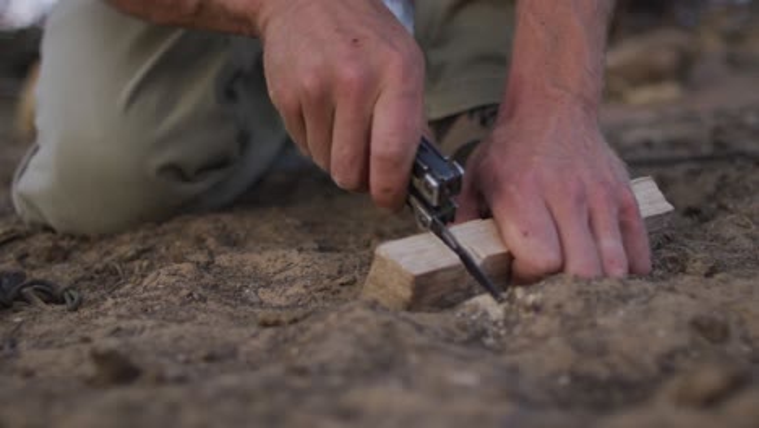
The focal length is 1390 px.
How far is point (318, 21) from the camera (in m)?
0.765
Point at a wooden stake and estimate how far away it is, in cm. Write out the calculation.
Pixel: (446, 274)
Edge pixels: (362, 294), (664, 200)
Span in pixels = sqrt((664 - 362)^2 + (294 - 200)^2) = 316 px
True span ≈ 17.0 cm
Depth = focal length * true span / span in pixels = 1390 * 17.0 / 316 = 74.8 cm
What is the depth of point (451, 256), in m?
0.748
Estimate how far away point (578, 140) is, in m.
0.818
